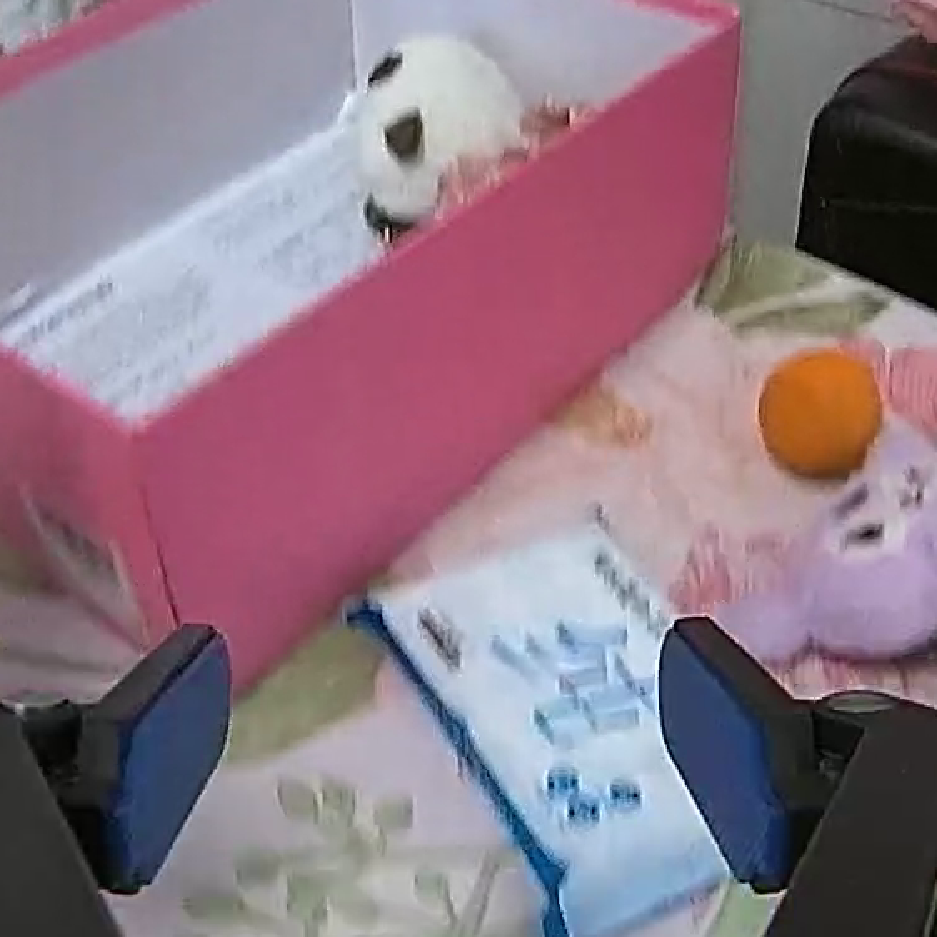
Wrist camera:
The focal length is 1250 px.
After swapping the positions of the orange ball and the blue tissue pack in an editor, which side of the orange ball is the blue tissue pack on, left or right?
Options: left | right
Answer: right
Would the orange ball mostly fit inside a crop of the image's left half?
Options: yes | no
Answer: no
Which of the white panda plush or the blue tissue pack could the wrist camera touch with a longer straight move?
Options: the blue tissue pack | the white panda plush
Answer: the white panda plush
Considering only the blue tissue pack and the white panda plush, is the white panda plush in the foreground or the background?
Options: the background | the foreground
Answer: the background
